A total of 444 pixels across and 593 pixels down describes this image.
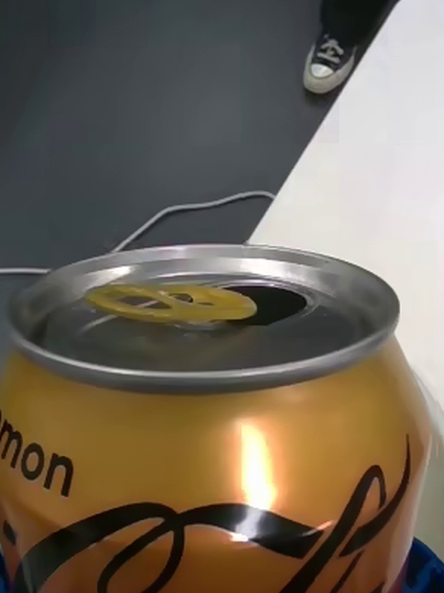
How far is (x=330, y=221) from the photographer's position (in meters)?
0.542

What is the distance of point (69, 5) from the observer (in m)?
1.616

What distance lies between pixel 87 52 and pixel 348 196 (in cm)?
123.0

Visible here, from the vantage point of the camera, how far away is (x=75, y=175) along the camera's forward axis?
1436 millimetres

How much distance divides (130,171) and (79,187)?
124 mm

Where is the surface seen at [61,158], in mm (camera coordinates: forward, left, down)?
(1454, 385, -328)

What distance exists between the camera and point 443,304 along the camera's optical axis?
51.7 centimetres

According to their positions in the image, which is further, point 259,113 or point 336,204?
point 259,113

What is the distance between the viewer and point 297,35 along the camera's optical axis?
5.138 ft

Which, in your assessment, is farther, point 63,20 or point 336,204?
point 63,20

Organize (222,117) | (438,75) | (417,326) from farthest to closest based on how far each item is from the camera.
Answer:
(222,117), (438,75), (417,326)

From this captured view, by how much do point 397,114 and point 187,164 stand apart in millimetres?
904

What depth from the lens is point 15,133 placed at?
1.481 meters

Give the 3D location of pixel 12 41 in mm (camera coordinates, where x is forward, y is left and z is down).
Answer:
(1578, 539, -655)

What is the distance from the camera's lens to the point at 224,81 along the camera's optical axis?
1.521 meters

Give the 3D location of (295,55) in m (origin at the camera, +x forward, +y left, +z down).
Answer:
(1.546, -0.185, -0.602)

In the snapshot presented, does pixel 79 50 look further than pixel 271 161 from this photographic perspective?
Yes

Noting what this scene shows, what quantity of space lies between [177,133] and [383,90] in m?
0.941

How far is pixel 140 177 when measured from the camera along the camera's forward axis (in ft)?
4.694

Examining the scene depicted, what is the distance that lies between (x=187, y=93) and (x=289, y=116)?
0.258 meters

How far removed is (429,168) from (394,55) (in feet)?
0.415

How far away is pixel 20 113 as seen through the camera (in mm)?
1501

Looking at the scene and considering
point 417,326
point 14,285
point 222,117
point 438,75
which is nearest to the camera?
point 417,326
